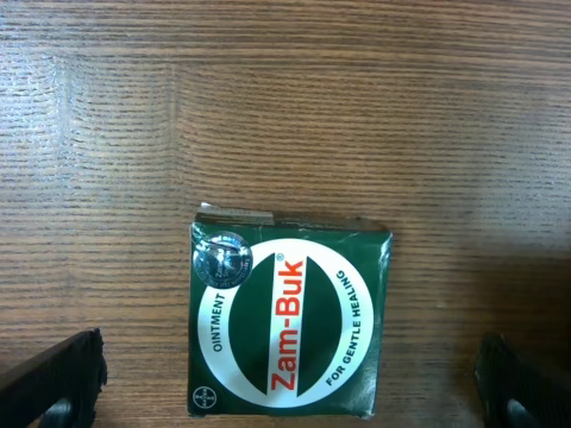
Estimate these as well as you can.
Please determine how far apart pixel <474, 133> and pixel <176, 402> are. Report lengths in millimetres.
Answer:
about 157 millimeters
How much distance lies between pixel <504, 180> and pixel <531, 162>, point to point in millimetres?
Answer:
about 13 millimeters
Estimate depth: pixel <504, 180>. Report lengths in millimetres.
Answer:
about 150 millimeters
Camera distance of pixel <531, 162> in millimetres?
Answer:
about 150 millimeters
Depth of pixel <474, 133> from the viewer in millimetres?
Answer:
about 146 millimeters
What distance is pixel <31, 208> from the camera at in millimetres?
Answer:
about 139 millimeters
From this vantage point, how far off is pixel <176, 402> in millimetres?
Answer:
about 153 millimeters
